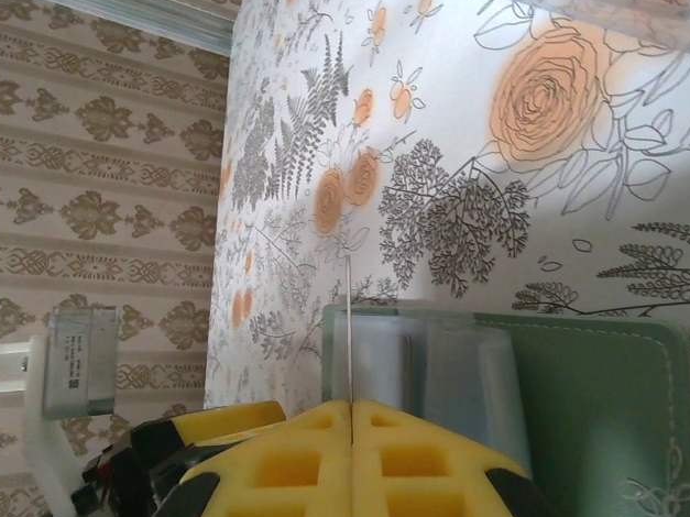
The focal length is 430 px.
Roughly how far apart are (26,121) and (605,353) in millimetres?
684

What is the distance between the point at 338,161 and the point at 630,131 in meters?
0.165

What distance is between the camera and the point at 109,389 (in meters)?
0.166

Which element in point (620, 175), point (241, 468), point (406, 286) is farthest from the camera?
point (406, 286)

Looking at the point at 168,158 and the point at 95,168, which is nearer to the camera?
the point at 95,168

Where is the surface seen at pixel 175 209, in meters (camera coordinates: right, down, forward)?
(-0.248, -0.072, 0.627)

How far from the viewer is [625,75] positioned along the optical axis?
102mm

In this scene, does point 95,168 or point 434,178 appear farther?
point 95,168

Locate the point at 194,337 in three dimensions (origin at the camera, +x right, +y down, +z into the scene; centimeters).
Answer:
(-21.5, 11.2, 61.2)

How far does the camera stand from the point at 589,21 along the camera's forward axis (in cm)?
11.2

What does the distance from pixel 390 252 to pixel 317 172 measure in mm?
106

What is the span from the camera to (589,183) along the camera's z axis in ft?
0.353

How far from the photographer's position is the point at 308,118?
29.8 cm

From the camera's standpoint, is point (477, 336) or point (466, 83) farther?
point (466, 83)

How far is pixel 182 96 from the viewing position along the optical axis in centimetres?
65.6

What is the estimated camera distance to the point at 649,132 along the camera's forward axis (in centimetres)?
9.6

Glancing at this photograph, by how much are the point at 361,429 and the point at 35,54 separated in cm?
71.1

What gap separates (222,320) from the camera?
0.480 meters

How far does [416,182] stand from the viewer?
0.175 m

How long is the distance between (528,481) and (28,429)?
6.86 inches

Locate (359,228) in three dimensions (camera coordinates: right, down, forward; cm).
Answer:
(0.7, -1.5, 21.6)

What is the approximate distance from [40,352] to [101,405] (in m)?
0.030

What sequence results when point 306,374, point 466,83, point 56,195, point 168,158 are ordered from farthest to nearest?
point 168,158 > point 56,195 > point 306,374 > point 466,83
